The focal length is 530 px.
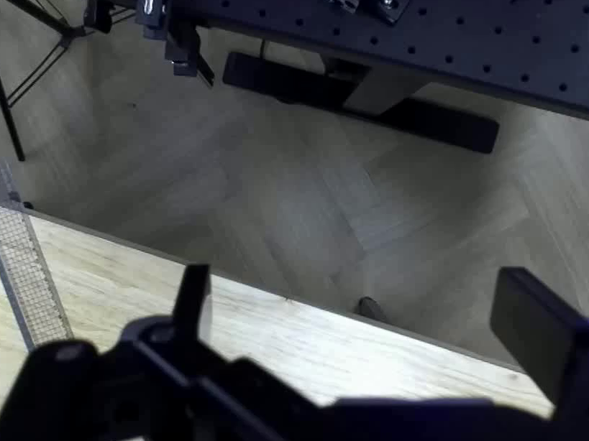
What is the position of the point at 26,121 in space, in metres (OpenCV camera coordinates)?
(-0.644, -0.240, 1.228)

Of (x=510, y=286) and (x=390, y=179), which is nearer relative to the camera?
(x=510, y=286)

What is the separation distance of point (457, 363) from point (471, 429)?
463 millimetres

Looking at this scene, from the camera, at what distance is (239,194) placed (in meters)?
1.25

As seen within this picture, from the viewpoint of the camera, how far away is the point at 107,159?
1.24 m

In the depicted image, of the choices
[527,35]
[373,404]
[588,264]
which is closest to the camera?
[373,404]

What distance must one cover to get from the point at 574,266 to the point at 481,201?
26.6cm

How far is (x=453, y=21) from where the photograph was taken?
0.49 meters

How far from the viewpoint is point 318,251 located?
1264 mm

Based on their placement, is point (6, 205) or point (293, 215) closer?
point (6, 205)

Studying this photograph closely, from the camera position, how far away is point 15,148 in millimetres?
1203

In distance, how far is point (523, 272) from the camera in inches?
6.01

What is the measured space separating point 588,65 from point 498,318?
423 mm

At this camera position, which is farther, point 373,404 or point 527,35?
point 527,35

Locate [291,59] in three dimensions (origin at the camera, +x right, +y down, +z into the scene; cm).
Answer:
(-0.8, -37.0, 122.0)

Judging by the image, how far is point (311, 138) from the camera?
125.1 cm

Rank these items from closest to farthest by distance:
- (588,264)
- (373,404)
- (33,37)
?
(373,404), (33,37), (588,264)

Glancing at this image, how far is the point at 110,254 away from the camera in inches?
20.00

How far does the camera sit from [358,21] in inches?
19.27

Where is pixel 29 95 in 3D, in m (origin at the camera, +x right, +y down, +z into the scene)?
(-0.635, -0.299, 1.224)

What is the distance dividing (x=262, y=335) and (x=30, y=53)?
1048 millimetres

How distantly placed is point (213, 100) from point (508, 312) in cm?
115.4

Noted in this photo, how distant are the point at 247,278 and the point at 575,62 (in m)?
0.90
